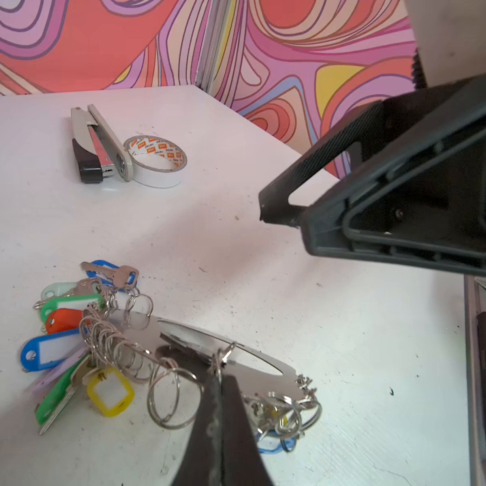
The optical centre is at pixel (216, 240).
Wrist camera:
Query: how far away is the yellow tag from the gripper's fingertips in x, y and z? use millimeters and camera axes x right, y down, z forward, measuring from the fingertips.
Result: (-78, 52, 102)
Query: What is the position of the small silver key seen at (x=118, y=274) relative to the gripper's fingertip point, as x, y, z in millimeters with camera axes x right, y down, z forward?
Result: (-98, -18, 171)
